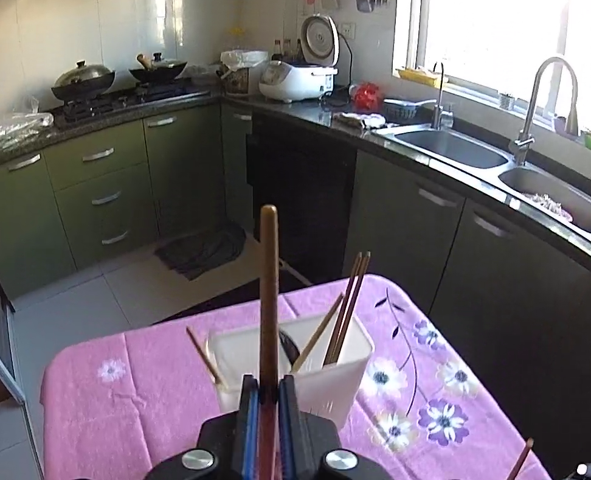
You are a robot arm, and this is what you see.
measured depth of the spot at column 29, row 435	96.1 cm
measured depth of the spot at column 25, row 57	141.6 cm
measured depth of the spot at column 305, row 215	151.5 cm
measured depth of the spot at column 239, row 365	31.2 cm
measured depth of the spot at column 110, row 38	169.5 cm
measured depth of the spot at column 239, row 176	185.6 cm
